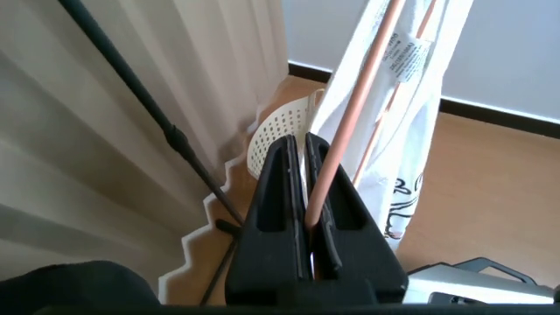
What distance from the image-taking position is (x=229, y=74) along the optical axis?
3.664ft

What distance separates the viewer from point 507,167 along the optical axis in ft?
4.041

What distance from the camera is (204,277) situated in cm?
116.2

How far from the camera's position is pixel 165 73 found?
0.823 meters

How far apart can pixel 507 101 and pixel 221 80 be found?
127.3cm

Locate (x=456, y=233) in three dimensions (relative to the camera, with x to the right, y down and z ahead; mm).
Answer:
(720, 308, 1128)

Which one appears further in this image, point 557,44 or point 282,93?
point 282,93

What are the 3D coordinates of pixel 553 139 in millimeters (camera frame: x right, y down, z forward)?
(1245, -75, 1265)

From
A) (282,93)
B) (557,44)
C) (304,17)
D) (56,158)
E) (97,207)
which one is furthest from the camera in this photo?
(282,93)

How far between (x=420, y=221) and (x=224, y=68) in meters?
1.000

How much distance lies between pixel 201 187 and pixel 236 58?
1.844 feet

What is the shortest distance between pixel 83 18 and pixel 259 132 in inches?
33.43

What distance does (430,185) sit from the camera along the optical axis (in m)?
1.248

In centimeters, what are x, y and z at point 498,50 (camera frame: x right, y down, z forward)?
(86.9, -41.5, 110.3)

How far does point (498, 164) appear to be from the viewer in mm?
1249

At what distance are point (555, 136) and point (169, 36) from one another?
164.0cm

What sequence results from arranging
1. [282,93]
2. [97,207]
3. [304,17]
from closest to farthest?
[97,207], [304,17], [282,93]

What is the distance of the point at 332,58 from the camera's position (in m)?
1.476

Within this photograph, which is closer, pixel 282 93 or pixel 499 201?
pixel 499 201

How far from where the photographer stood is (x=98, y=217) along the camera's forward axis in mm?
754

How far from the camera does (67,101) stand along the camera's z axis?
59.2cm

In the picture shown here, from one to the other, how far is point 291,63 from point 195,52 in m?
0.820

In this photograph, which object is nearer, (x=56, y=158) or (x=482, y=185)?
(x=56, y=158)
